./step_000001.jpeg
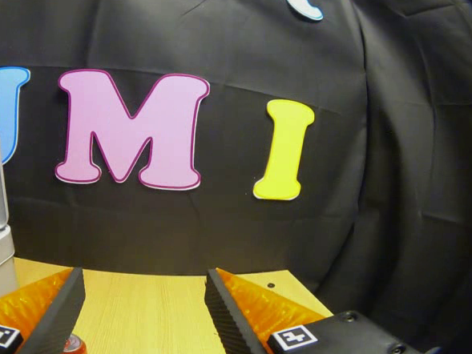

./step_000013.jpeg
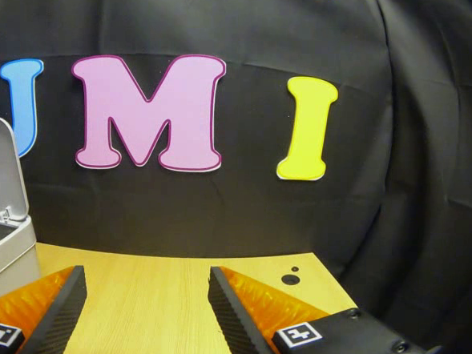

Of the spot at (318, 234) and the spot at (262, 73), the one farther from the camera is the spot at (318, 234).
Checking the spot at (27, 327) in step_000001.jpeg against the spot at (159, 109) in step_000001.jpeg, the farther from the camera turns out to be the spot at (159, 109) in step_000001.jpeg.
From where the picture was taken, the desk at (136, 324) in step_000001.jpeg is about 50 centimetres away.
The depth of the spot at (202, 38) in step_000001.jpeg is 61 centimetres.
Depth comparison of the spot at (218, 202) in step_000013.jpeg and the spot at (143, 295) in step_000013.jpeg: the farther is the spot at (218, 202) in step_000013.jpeg.
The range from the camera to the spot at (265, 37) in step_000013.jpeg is 60 centimetres.
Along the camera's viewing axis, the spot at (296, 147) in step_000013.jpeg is 72 centimetres out.
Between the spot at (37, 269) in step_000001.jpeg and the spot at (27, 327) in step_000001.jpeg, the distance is 76 centimetres.
